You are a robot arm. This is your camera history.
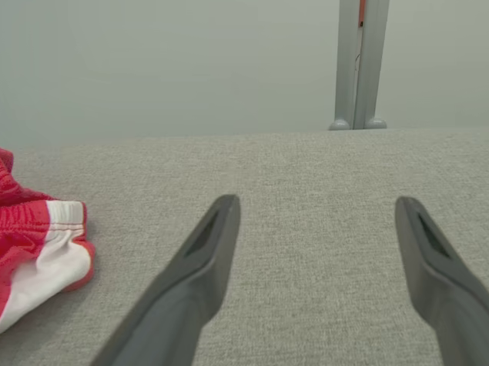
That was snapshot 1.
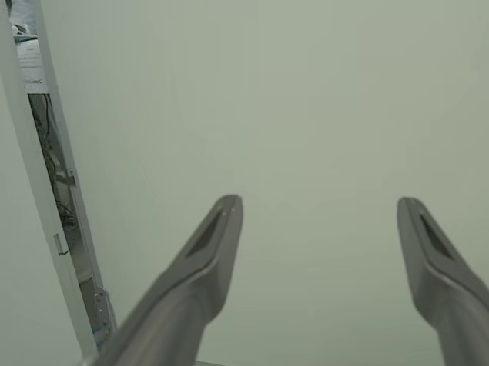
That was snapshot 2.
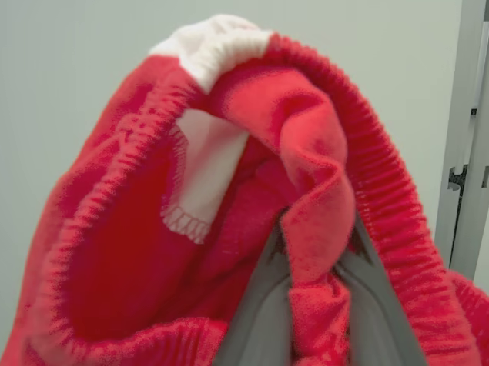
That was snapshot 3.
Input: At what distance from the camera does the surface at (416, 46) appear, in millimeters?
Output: Approximately 431 mm
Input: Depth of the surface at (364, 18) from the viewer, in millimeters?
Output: Approximately 429 mm
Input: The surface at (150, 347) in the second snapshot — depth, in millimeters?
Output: Approximately 68 mm
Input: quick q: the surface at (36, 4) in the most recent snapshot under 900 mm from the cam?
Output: Yes
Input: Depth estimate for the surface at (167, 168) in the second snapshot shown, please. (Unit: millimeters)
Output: Approximately 728 mm
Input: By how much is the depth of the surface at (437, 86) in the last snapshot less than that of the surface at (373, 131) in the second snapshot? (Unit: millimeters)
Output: 103 mm
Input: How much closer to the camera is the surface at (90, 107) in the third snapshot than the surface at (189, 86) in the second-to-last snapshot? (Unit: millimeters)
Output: 151 mm
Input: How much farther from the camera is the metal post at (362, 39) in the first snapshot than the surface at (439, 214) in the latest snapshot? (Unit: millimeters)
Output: 80 mm
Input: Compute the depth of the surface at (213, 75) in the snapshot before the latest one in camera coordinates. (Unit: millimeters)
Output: Approximately 638 mm
